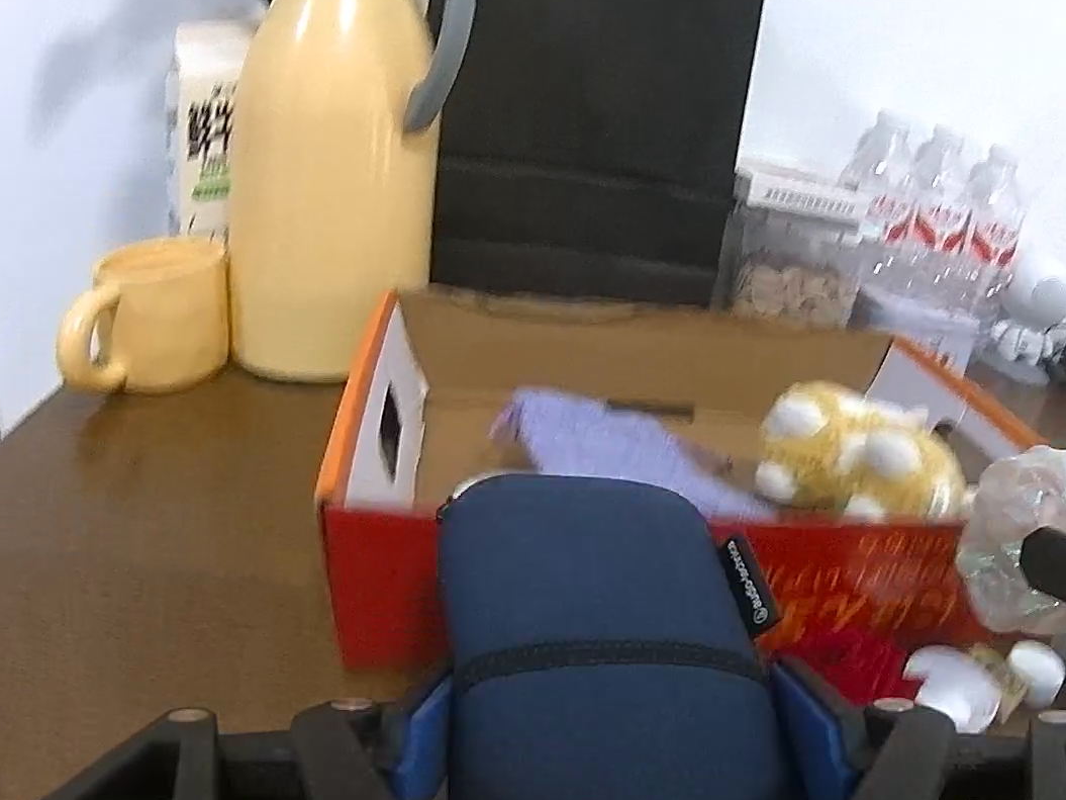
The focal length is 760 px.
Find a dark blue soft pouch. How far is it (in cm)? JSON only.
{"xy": [616, 736], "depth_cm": 11.9}
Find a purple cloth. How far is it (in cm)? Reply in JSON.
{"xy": [566, 435], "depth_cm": 36.1}
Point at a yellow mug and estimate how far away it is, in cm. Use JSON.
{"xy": [156, 302], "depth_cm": 39.0}
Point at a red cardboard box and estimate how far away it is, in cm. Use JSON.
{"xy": [442, 362], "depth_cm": 43.3}
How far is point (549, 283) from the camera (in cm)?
58.5
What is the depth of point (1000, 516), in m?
0.221
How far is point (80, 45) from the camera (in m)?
0.511
